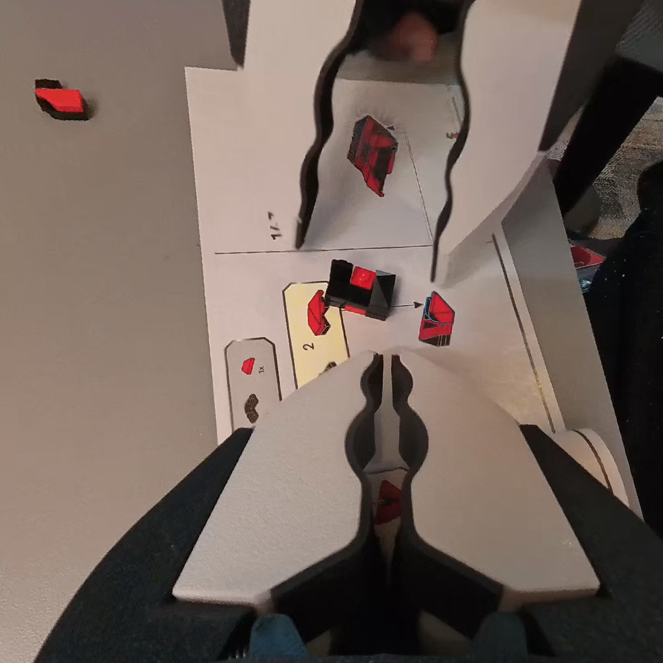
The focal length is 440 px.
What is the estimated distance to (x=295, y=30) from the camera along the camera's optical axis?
5.06 inches

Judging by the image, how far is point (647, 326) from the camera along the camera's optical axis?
20.7cm

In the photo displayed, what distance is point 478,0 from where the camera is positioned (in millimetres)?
113

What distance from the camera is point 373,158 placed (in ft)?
0.672

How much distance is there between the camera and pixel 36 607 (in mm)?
126

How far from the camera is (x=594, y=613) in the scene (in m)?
0.052

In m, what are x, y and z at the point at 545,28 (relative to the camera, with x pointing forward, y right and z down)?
(0.111, 0.053, -0.072)

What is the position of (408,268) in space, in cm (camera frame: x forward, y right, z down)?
(18.3, 3.4, -2.4)

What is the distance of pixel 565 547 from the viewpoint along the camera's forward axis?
62 mm

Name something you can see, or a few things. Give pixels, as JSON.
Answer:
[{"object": "instruction sheet", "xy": [260, 177]}]

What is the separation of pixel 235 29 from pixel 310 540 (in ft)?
0.428

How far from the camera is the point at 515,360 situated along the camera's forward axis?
0.169 metres
